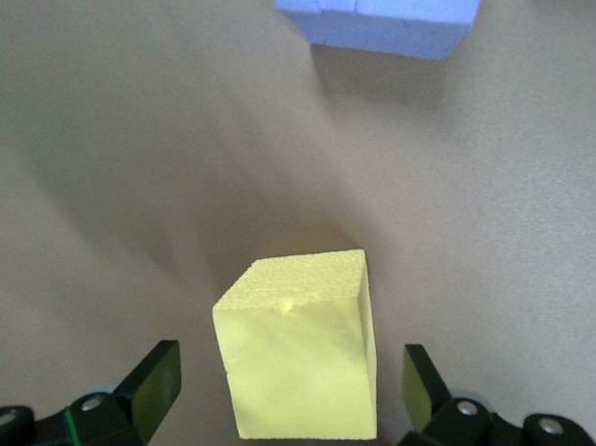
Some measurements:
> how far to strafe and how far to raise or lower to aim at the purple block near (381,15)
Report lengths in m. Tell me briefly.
0.030 m right and 0.129 m up, roughly.
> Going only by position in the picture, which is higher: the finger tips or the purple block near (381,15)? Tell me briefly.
In the picture, the purple block near (381,15) appears higher than the finger tips.
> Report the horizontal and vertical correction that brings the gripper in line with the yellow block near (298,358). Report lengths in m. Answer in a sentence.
Shift 0.004 m right and 0.010 m up.
